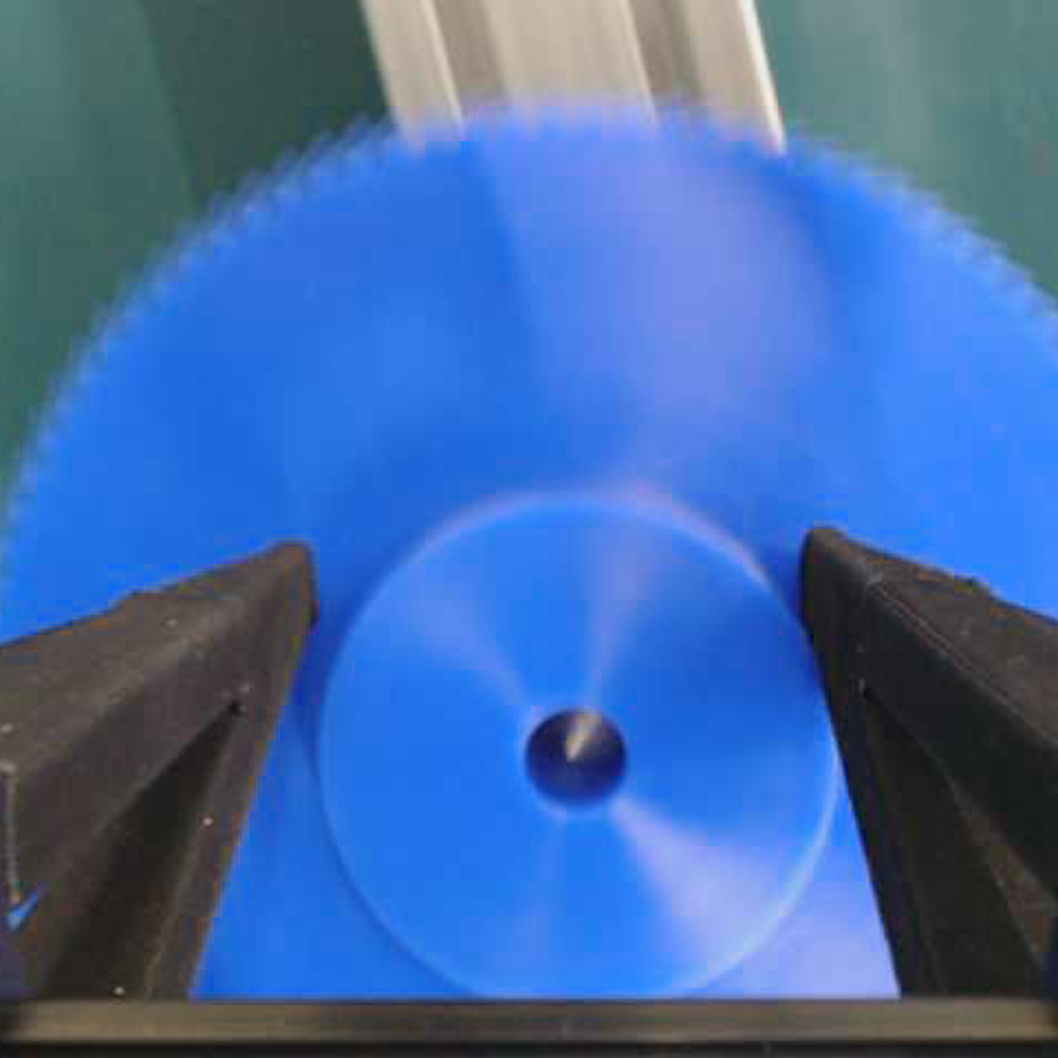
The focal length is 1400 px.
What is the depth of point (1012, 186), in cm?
24.9
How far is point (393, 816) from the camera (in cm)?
16.4
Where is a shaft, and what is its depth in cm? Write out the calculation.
Pixel: (578, 752)
Endpoints: (531, 780), (620, 735)
Size in pixels = sqrt((620 - 531)**2 + (780 - 735)**2) = 100 px
True size ~ 1.2 cm
Distance = focal length * true size / size in pixels = 1400 * 1.2 / 100 = 16.8 cm
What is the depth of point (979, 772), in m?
0.11
